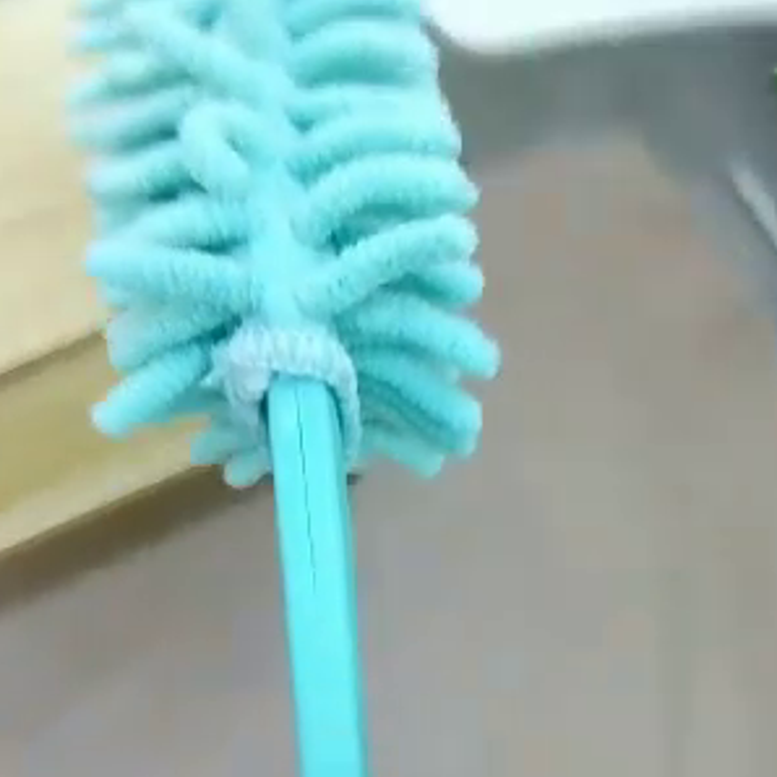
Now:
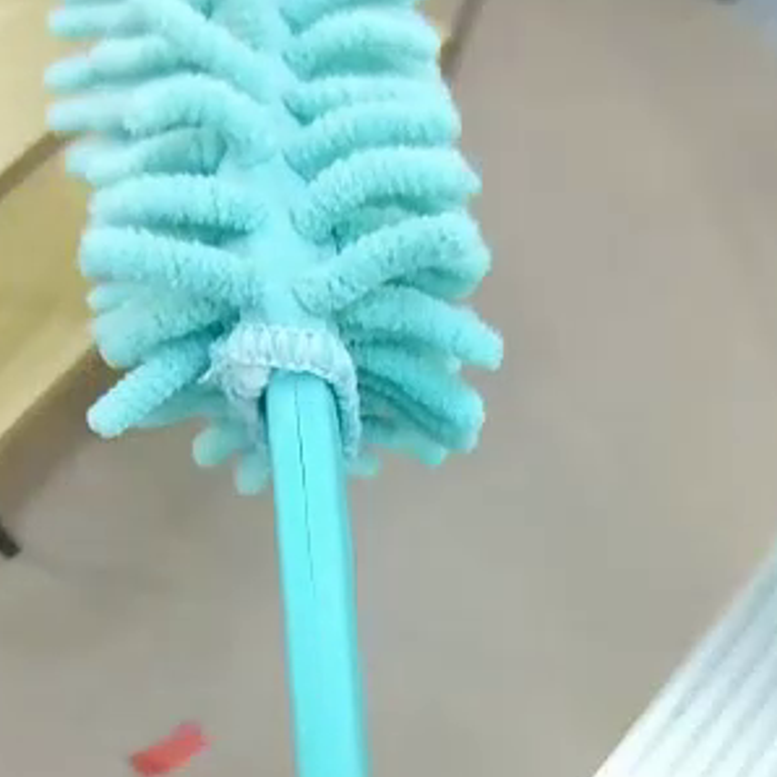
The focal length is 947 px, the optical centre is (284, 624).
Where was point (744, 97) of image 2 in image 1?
[771, 505]
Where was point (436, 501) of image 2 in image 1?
out of view
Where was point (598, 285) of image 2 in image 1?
[489, 669]
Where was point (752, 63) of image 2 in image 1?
out of view
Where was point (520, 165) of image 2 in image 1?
[470, 515]
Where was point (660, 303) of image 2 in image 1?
[550, 708]
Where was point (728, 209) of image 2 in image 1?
[684, 628]
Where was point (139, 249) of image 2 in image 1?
moved
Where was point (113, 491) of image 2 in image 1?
out of view
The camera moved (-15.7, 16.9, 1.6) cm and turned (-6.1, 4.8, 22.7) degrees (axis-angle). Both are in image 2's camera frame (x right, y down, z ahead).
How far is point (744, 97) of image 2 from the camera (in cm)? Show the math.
Match in image 1: (771, 505)
Lens distortion: too large to triangulate
Estimated depth: about 68.8 cm
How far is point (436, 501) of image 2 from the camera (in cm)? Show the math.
Match in image 1: out of view, so can't triangulate
Estimated depth: about 63.0 cm
